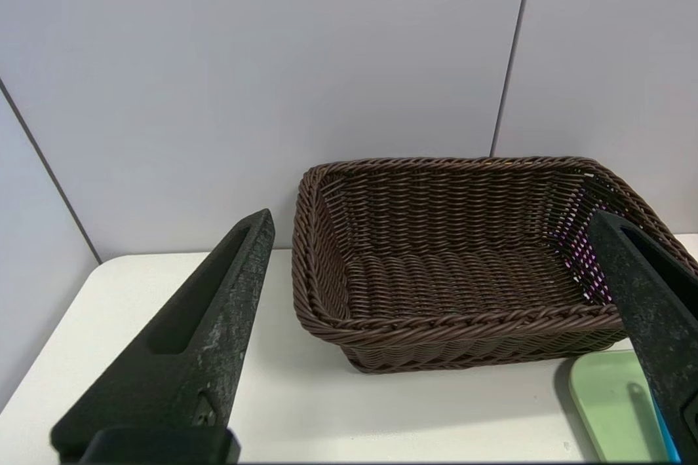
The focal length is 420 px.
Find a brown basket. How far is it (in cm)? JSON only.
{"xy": [447, 277], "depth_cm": 42.2}
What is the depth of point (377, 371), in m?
0.342
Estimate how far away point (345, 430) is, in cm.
31.2
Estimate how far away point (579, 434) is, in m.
0.314
